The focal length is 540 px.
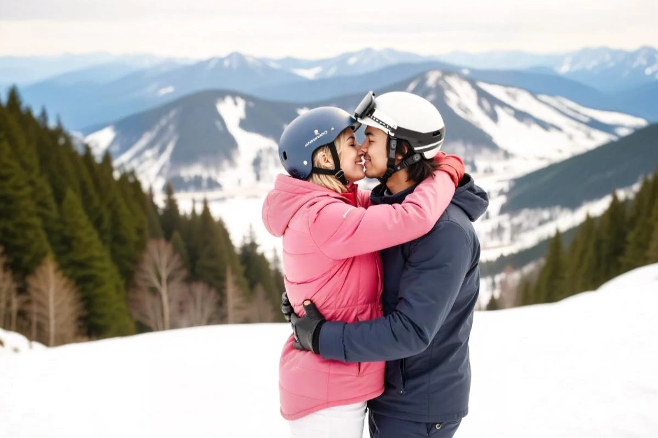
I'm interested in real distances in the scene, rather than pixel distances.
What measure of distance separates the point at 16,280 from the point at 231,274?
15.1 metres

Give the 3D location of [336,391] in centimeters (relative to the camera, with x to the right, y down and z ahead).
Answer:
(4, 94, 292)

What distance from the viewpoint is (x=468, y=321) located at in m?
3.12

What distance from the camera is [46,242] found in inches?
1161

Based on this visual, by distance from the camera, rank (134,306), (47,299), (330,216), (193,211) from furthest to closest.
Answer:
(193,211) > (134,306) > (47,299) > (330,216)

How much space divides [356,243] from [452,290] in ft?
1.82

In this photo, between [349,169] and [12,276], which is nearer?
[349,169]

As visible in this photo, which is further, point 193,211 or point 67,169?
point 193,211

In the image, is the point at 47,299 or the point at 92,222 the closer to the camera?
the point at 47,299

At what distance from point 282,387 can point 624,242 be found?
154ft

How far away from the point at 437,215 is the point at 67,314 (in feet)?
87.8

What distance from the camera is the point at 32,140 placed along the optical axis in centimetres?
3925

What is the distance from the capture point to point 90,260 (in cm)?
3098

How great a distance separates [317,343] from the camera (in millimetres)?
2863

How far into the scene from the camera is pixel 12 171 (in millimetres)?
30141

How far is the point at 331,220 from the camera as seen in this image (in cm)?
272

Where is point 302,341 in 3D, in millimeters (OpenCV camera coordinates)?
(-142, 667, 2932)

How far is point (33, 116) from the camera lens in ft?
146

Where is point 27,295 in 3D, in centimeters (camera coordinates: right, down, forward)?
(-1556, 395, 2783)

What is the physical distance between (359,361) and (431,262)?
25.0 inches

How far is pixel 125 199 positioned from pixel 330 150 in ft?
143

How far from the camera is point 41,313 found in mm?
26156

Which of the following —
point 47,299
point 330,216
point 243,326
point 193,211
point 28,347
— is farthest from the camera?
point 193,211
